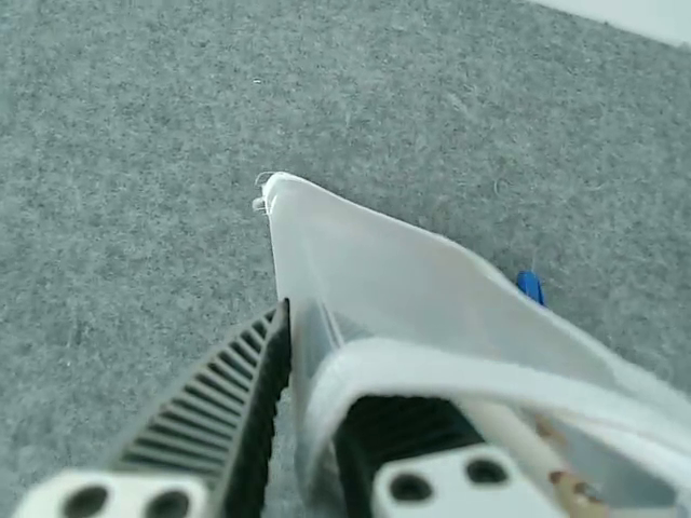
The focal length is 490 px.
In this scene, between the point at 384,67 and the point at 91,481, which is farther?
the point at 384,67

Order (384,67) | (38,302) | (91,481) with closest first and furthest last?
1. (91,481)
2. (38,302)
3. (384,67)

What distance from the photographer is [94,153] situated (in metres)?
0.301

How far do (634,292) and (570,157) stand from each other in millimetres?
109

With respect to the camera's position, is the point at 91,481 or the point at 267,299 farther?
the point at 267,299

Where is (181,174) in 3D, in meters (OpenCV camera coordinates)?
(-0.102, -0.056, 0.306)

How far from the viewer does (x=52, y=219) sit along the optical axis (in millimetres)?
285

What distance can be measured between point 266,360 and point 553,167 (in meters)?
0.316

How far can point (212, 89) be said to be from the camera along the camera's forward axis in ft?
1.105

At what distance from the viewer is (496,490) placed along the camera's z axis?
2.82 inches

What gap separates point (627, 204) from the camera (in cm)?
36.1

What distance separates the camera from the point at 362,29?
375 mm

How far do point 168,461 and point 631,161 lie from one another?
1.310ft

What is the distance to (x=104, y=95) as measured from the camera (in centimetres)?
31.5

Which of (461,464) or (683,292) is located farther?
(683,292)

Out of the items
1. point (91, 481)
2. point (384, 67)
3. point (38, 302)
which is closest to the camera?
point (91, 481)

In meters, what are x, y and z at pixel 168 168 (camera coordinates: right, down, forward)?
(-0.110, -0.060, 0.306)

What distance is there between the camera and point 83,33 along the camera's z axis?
12.91 inches

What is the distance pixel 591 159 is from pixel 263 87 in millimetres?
248

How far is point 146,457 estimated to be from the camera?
0.084m

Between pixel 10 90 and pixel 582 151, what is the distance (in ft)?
1.306

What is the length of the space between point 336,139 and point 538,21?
213 millimetres

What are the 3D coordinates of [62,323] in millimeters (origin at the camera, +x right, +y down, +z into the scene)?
(-155, 32, 268)
